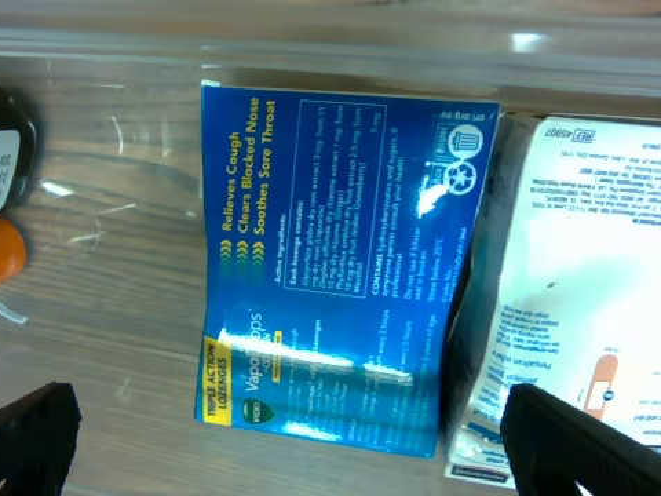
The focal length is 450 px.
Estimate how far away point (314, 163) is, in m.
0.124
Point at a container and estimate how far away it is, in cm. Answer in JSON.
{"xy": [109, 62], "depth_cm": 16.2}
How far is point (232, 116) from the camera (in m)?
0.126
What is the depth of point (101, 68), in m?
0.163
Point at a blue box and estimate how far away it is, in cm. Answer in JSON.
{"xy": [344, 174], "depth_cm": 12.3}
